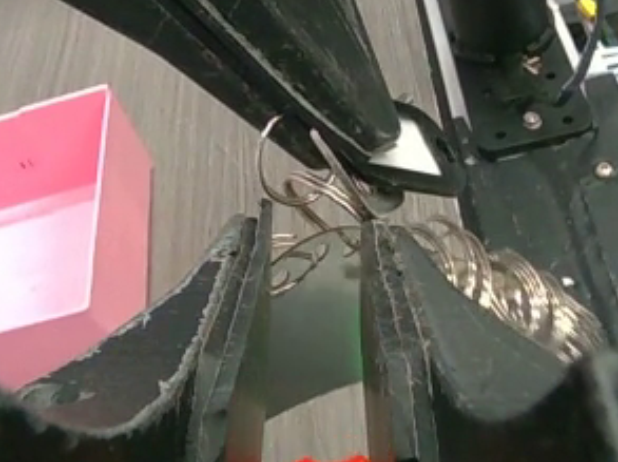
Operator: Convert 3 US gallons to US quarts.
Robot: 12 quarts
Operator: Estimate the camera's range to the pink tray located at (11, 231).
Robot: 55.9 cm.
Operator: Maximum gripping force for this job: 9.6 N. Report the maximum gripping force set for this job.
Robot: The maximum gripping force is 9.6 N.
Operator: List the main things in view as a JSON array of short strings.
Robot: ["pink box", "metal rings", "black gripper jaws", "second black gripper or tool", "wood-grain surface", "black mounting plate with screws"]
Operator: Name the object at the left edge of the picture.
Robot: A pink open-topped box
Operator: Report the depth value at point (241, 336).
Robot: 9.6 cm.
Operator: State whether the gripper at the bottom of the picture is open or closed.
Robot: The gripper is open, with a gap between its two jaws.
